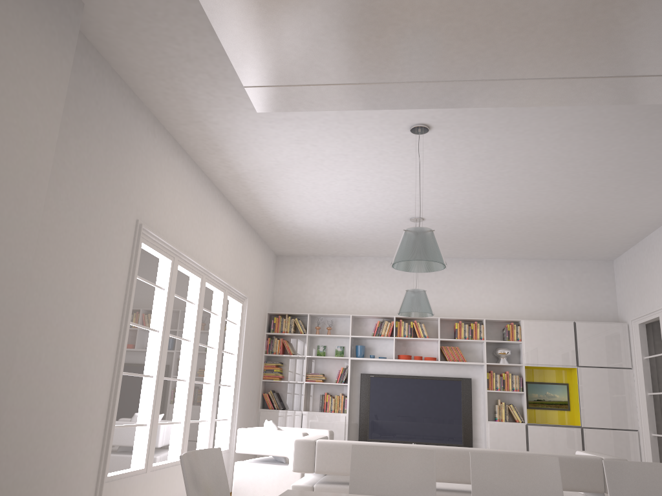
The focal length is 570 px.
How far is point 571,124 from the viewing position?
4820 mm

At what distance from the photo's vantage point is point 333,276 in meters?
9.45

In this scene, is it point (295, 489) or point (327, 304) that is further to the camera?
point (327, 304)

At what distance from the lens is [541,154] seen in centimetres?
540

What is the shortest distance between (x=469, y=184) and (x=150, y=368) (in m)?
3.73

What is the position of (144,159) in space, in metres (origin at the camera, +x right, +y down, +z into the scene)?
(-1.58, -0.65, 4.86)

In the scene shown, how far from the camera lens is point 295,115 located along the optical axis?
4.92m

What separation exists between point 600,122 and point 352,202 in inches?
118

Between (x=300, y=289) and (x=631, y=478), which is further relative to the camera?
(x=300, y=289)

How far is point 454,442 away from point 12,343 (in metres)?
6.80

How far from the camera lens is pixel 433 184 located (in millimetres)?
6263

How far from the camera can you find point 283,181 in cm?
639

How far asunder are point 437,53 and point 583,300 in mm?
6450

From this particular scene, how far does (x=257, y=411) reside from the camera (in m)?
8.55

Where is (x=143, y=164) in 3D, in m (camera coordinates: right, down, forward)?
(-1.58, -0.61, 4.84)

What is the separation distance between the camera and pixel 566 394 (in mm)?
8386

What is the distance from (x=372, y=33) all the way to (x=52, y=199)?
2255 millimetres

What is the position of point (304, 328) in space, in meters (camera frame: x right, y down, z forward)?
(-0.42, 1.45, 8.97)

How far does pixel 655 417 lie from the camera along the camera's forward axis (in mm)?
7545

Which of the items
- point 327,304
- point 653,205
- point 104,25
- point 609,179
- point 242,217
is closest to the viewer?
point 104,25

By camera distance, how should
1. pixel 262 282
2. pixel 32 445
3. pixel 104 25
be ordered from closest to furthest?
pixel 32 445 < pixel 104 25 < pixel 262 282

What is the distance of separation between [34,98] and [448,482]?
3.98 m

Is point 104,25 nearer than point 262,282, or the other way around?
point 104,25
